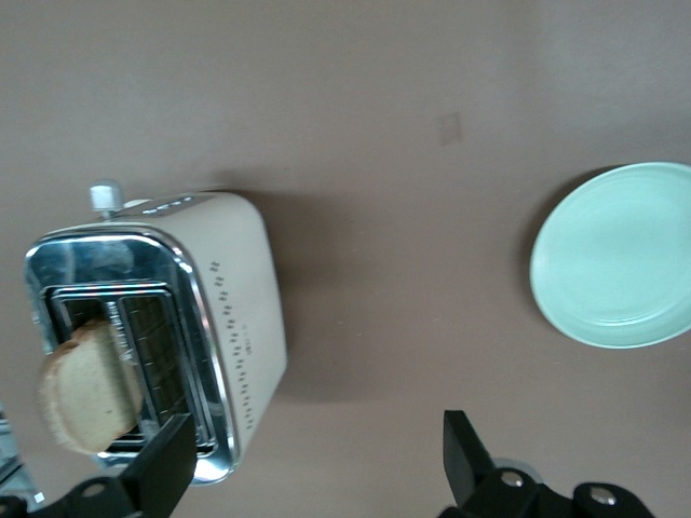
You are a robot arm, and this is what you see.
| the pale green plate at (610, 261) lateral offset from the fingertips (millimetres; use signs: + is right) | 287 |
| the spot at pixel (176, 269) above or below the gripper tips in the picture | above |
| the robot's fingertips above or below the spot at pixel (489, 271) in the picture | below |
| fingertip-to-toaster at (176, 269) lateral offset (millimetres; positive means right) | -118 |
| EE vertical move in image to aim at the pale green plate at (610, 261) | up |
